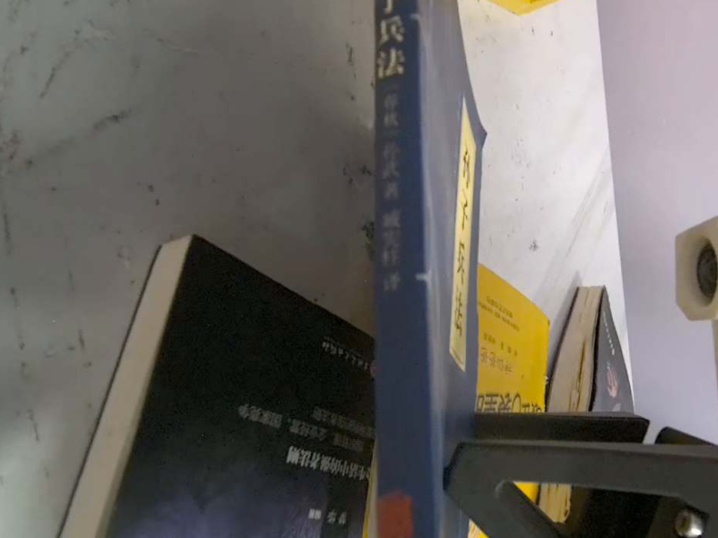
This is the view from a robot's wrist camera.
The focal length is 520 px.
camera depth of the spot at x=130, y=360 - 140 millimetres
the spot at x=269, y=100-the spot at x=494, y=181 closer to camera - the spot at x=269, y=100
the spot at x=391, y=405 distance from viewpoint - 75 millimetres
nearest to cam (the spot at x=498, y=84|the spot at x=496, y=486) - the spot at x=496, y=486
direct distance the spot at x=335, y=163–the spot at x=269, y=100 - 33 millimetres
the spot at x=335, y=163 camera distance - 208 millimetres
